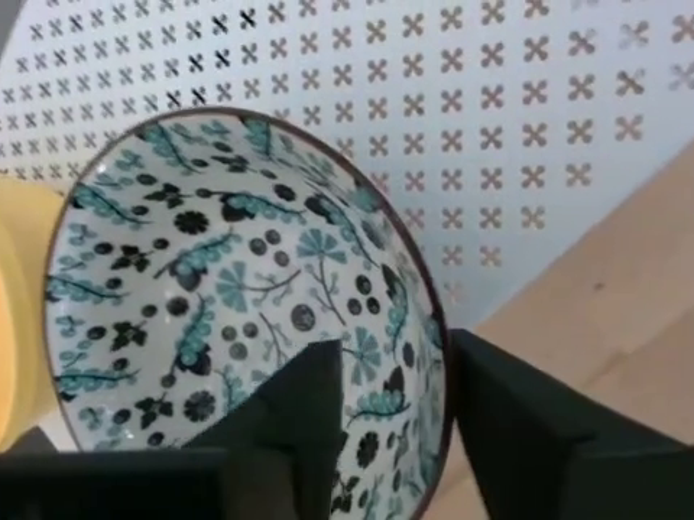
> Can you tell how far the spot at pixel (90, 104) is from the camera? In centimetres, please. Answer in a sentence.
It's about 18.1 centimeters away.
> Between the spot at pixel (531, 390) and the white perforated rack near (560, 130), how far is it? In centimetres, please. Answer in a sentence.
The distance is about 7.8 centimeters.
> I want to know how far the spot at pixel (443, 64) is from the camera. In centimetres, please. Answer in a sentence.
I'd estimate 13.0 centimeters.
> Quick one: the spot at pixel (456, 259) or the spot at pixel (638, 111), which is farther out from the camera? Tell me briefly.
The spot at pixel (456, 259), by depth.
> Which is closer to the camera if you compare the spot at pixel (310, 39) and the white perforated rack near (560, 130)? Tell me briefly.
Looks like the white perforated rack near (560, 130).
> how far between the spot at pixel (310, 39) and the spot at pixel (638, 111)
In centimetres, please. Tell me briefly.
~9.3 centimeters
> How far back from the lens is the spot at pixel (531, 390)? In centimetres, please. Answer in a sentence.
That's 7.3 centimeters.
